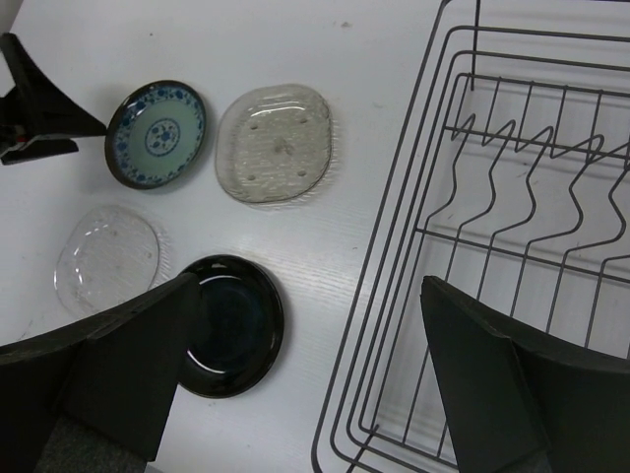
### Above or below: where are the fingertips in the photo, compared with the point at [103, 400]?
above

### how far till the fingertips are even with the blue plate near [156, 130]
about 34.7 cm

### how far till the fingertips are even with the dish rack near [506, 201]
about 18.7 cm

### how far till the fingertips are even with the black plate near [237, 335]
about 10.1 cm

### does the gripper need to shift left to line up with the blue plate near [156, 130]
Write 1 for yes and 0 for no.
1

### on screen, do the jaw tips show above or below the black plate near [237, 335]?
above

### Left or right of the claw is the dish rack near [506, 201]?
right

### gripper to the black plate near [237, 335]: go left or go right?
left

